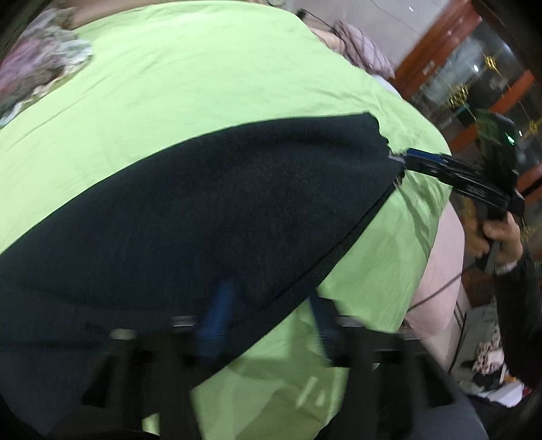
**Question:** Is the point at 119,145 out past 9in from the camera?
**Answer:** No.

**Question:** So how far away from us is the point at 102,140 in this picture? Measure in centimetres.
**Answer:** 15.1cm.

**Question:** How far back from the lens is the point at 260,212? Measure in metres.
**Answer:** 0.156m.

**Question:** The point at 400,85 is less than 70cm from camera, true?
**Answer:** No.

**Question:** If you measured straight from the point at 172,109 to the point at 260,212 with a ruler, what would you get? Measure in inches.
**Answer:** 6.0in.

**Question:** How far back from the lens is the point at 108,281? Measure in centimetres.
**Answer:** 10.8cm.

